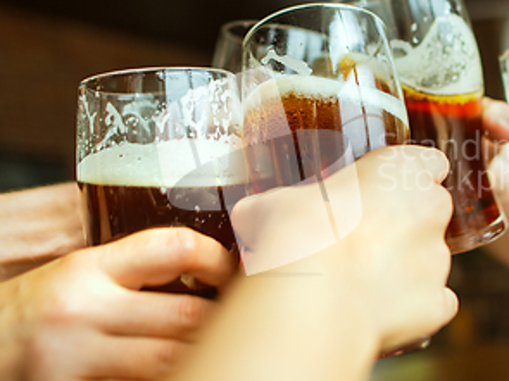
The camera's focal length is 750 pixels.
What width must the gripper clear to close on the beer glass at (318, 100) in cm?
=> Roughly 6.9 cm.
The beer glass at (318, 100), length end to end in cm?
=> Roughly 15.0 cm.
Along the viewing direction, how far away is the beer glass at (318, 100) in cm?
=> Roughly 31.3 cm.
